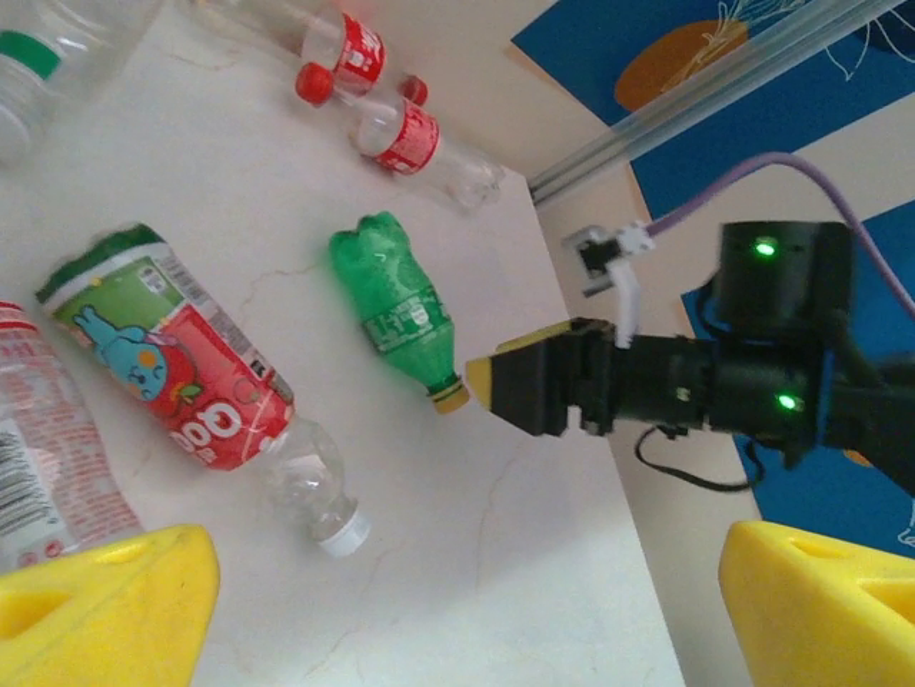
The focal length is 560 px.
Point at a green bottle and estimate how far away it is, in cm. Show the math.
Location: (396, 305)
Opposite edges: (356, 227), (445, 399)
Size in the image = √((445 − 356)² + (399 − 227)²) = 194 px
Real size ≈ 14.6 cm
Distance = focal length × real size ÷ size in the image = 560 × 14.6 ÷ 194 = 42.1 cm
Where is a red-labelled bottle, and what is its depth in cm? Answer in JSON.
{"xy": [185, 387], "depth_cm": 26.6}
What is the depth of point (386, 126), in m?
0.494
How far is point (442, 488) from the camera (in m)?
0.449
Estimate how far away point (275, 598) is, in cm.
31.3
